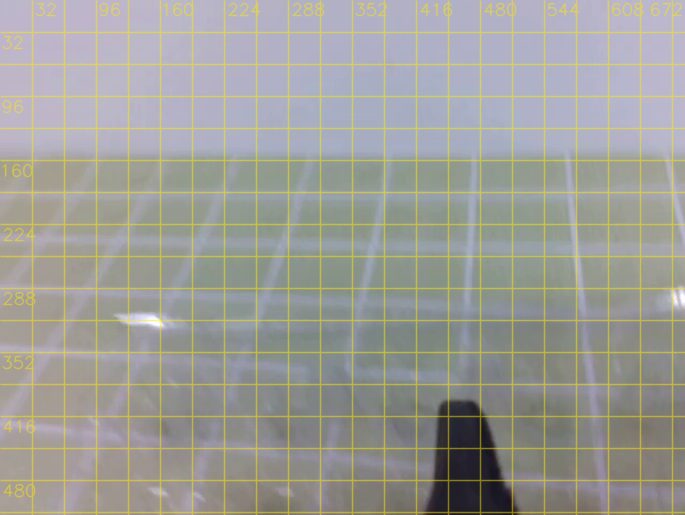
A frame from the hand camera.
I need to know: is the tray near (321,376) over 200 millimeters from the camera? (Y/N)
Y
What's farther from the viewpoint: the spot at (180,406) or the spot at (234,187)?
the spot at (234,187)
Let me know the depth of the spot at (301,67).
355 millimeters
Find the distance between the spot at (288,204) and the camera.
373 millimeters
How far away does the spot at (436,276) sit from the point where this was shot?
316 millimeters
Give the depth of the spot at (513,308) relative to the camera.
293 millimeters
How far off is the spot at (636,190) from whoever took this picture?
337 millimeters
